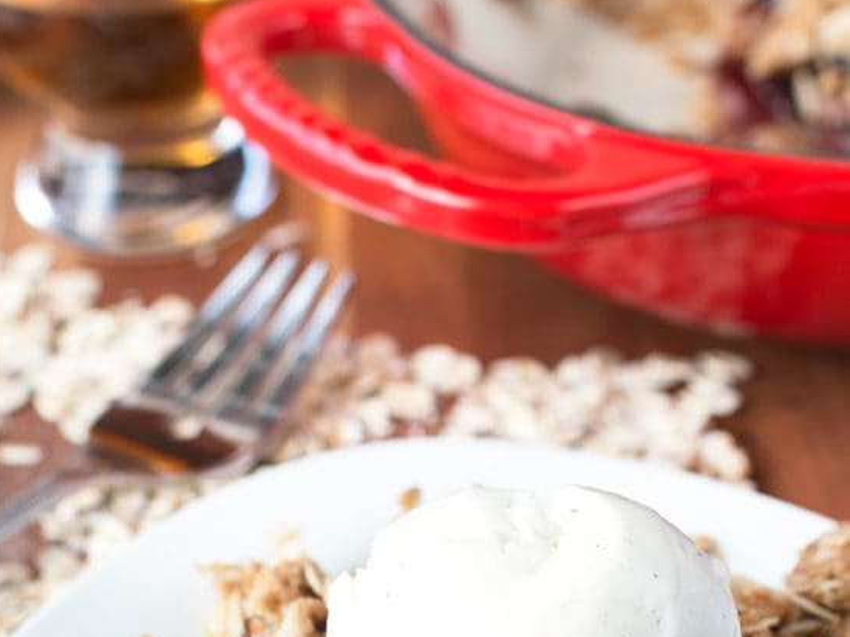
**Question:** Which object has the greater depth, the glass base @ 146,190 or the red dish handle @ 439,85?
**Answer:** The glass base.

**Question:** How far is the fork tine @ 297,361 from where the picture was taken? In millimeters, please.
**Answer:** 506 millimeters.

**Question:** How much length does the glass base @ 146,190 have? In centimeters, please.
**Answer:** 5.5 centimeters.

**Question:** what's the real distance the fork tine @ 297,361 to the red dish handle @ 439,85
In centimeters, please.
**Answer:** 6.1 centimeters.

